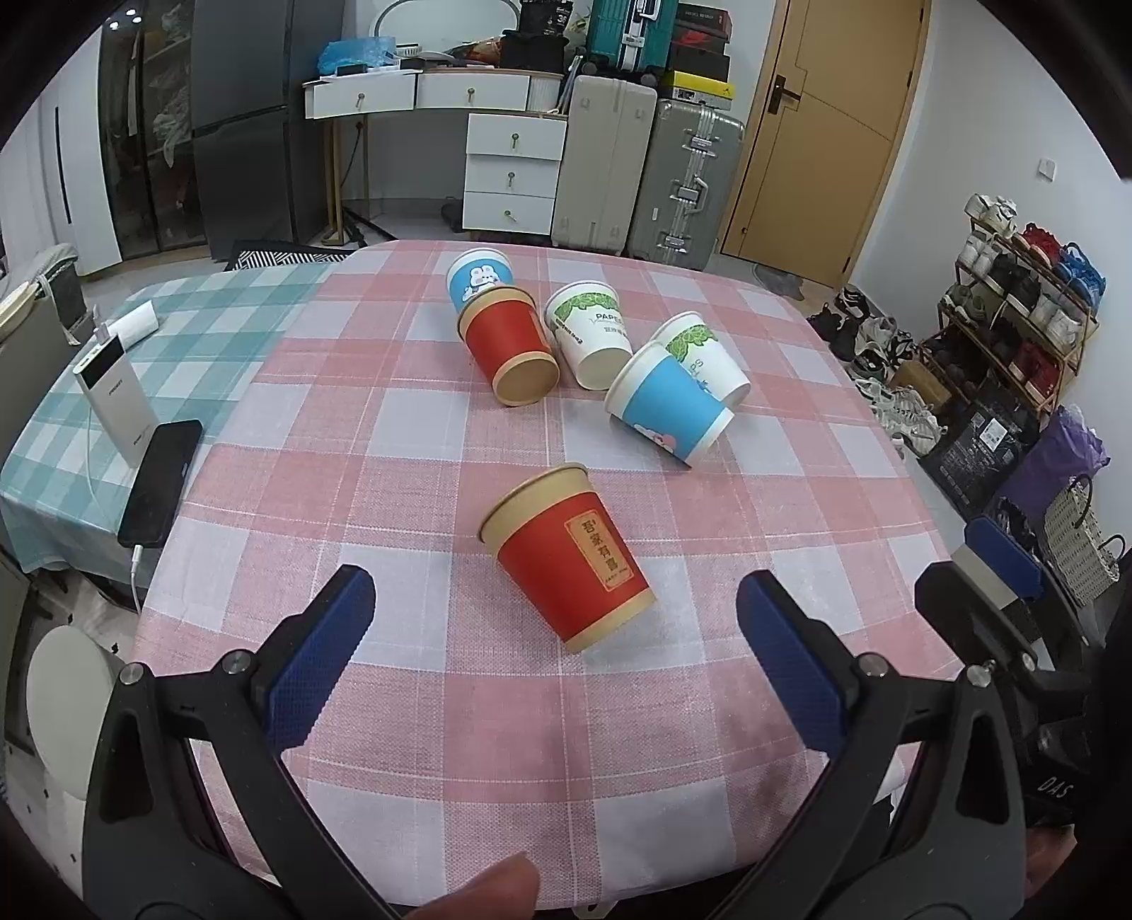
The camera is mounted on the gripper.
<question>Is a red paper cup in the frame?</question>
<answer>Yes</answer>
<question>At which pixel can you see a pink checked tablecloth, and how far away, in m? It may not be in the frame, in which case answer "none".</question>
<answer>397,453, 0.307 metres</answer>
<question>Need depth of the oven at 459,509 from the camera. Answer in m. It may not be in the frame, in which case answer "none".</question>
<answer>none</answer>
